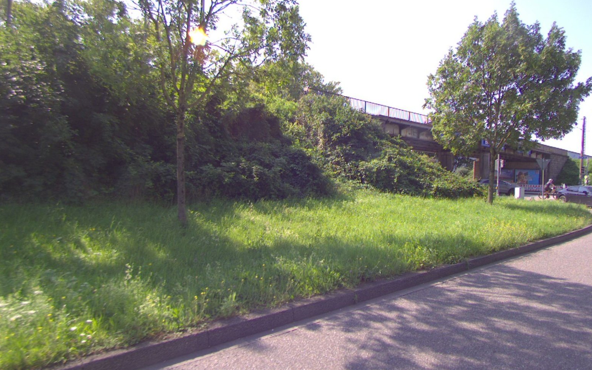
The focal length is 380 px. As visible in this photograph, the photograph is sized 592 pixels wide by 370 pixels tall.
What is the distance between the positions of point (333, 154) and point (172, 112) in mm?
8879

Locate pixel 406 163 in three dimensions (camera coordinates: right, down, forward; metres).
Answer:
(5.51, -1.03, 18.67)

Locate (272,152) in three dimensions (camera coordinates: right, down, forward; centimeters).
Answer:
(-95, -127, 1540)

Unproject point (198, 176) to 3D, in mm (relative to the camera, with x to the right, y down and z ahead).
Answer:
(-2929, -258, 11450)

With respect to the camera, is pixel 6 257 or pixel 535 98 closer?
pixel 6 257

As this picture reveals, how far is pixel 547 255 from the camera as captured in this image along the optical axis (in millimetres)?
7840

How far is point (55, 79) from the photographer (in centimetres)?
966

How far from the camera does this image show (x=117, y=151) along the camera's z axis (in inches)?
397

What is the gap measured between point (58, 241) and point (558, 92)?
59.9 ft

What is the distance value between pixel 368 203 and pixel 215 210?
5372 millimetres

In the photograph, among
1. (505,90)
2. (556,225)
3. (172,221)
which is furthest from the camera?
(505,90)

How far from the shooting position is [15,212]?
7413 millimetres

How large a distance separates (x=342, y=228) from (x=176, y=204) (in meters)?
4.29

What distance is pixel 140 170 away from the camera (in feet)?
33.6

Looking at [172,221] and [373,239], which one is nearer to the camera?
[373,239]

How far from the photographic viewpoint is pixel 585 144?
190ft

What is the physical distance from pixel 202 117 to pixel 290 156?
11.3ft

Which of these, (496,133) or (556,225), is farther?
(496,133)

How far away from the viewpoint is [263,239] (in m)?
6.88

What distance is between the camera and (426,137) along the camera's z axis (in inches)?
1521

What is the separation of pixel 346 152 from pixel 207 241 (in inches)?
514

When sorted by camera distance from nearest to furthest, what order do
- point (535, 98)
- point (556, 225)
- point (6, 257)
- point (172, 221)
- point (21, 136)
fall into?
1. point (6, 257)
2. point (172, 221)
3. point (21, 136)
4. point (556, 225)
5. point (535, 98)

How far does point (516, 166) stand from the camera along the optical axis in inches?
2431
